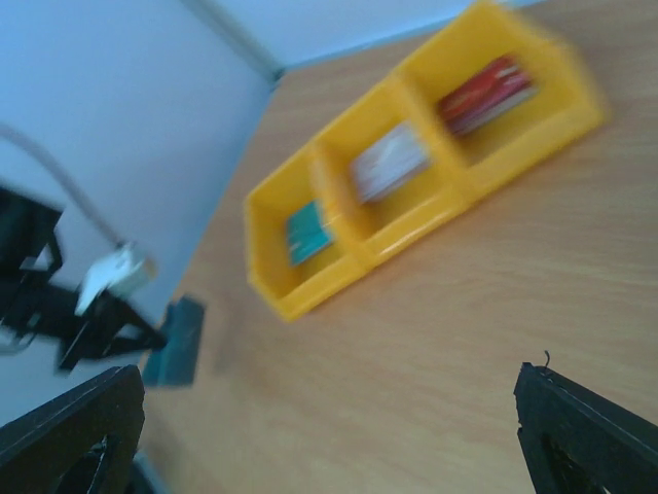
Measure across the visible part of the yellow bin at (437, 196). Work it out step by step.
True span ≈ 36.4 cm
Edge pixels: (249, 248), (566, 45)
Span in the image = √((566 − 249)² + (248 − 45)²) = 376 px
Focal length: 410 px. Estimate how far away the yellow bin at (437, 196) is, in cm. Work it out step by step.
Distance from the camera = focal length × true span / span in the image = 410 × 36.4 / 376 = 39.7 cm
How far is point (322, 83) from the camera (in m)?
0.694
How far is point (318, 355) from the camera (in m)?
0.445
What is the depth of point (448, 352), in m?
0.352
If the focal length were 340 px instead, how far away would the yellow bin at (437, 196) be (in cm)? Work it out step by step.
Distance from the camera = focal length × true span / span in the image = 340 × 36.4 / 376 = 32.9 cm
